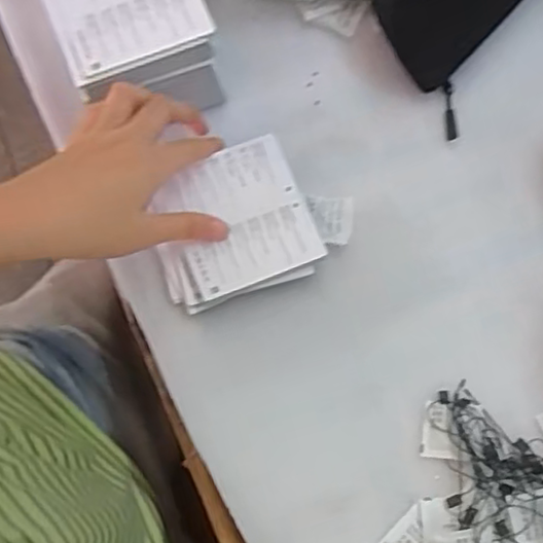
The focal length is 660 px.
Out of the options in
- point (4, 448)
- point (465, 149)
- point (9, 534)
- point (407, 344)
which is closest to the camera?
point (9, 534)

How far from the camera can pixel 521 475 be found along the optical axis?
16.06 inches

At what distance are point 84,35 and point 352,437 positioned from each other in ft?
1.066

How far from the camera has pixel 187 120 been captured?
1.676 feet

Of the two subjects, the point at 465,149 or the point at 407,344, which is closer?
the point at 407,344

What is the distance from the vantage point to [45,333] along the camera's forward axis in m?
0.549

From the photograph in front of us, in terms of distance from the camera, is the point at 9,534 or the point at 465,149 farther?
the point at 465,149

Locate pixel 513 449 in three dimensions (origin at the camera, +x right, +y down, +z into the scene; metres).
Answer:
(0.166, 0.121, 0.420)

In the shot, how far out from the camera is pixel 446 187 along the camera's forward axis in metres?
0.511

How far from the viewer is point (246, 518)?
43.3cm

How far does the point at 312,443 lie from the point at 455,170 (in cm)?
23.7

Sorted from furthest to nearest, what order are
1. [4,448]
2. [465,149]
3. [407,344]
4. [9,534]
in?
[465,149]
[407,344]
[4,448]
[9,534]

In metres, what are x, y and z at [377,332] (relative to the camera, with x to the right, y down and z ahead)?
(0.078, 0.045, 0.473)

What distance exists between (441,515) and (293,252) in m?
0.207

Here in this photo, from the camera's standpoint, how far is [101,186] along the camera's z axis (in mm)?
430

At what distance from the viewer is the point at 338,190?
51.3 centimetres

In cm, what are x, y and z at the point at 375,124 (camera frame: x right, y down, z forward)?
(8.4, -10.9, 53.3)

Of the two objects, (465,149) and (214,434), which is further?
(465,149)

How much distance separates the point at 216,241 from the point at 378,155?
0.143m

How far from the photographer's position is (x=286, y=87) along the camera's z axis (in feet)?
1.787

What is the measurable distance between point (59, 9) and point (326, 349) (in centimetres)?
28.8

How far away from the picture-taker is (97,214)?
1.400ft

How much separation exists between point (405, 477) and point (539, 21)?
1.223ft
